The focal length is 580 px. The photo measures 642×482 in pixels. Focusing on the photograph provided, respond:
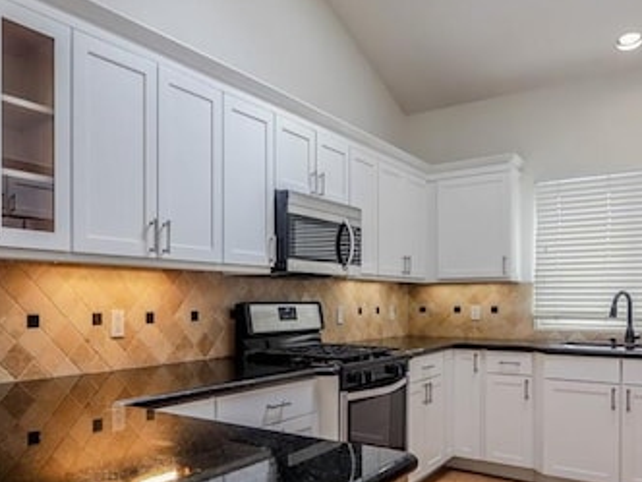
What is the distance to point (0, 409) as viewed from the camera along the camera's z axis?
5.16ft

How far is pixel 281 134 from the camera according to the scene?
3138mm

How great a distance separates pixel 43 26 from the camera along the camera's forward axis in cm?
196

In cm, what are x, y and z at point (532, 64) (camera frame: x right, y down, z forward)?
(146, -121, 446)

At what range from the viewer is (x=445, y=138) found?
5054 millimetres

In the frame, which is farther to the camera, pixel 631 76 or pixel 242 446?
pixel 631 76

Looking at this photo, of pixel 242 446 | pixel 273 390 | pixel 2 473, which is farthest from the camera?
pixel 273 390

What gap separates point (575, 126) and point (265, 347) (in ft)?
9.44

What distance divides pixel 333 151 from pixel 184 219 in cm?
136

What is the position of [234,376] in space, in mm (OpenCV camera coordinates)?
(-365, 570, 2377)

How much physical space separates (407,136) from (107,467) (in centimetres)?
453

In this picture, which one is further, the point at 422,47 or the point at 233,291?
the point at 422,47

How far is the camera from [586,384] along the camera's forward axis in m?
3.70

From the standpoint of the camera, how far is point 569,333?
4.39 meters

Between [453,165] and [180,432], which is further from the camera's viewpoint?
[453,165]

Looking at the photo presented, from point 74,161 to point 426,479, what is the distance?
2.98 m

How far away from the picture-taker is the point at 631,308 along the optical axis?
13.6ft

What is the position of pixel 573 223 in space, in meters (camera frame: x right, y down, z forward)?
(1.78, -0.10, 4.47)

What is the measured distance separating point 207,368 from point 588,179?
317cm

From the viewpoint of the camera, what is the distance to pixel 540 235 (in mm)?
4575

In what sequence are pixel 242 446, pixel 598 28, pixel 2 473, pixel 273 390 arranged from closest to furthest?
1. pixel 2 473
2. pixel 242 446
3. pixel 273 390
4. pixel 598 28

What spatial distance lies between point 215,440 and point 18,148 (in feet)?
4.06

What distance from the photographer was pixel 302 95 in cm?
389
